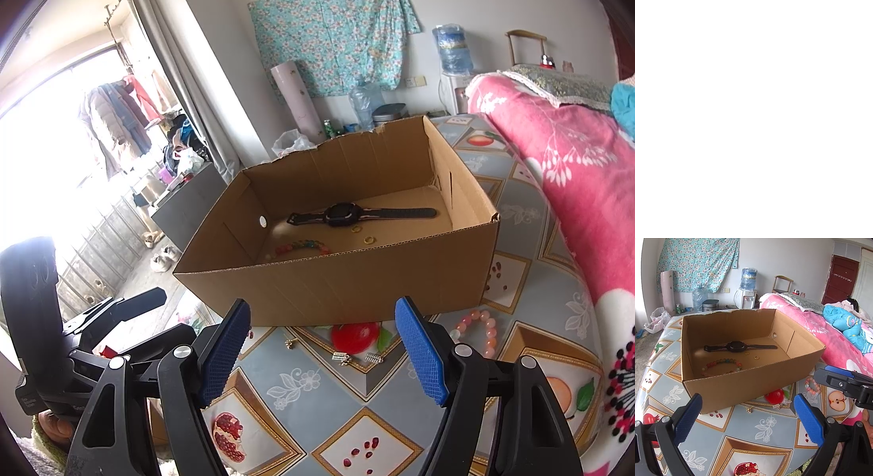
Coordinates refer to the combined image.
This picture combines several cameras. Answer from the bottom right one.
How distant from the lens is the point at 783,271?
70.50 inches

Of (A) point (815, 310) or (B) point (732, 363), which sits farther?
(A) point (815, 310)

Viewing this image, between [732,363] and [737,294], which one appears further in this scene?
[737,294]

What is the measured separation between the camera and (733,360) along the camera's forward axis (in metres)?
0.311

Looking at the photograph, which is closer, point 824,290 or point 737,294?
point 737,294

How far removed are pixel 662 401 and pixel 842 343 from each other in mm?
775

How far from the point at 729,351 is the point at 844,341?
635 millimetres

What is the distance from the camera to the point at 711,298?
181.1 centimetres

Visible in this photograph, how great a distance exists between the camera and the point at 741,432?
0.187m

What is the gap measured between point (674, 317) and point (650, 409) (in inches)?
19.77

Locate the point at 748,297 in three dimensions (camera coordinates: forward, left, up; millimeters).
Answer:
(1806, 83, 1004)

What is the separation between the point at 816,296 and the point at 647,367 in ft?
10.538

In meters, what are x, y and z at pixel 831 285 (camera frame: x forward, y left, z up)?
(2.047, -1.930, 1.791)

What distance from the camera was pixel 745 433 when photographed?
0.610 ft

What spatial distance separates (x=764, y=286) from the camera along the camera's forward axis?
195.2 cm

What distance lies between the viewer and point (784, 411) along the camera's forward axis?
233 mm

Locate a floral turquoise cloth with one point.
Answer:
[697,260]

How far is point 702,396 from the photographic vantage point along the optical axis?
0.505 feet
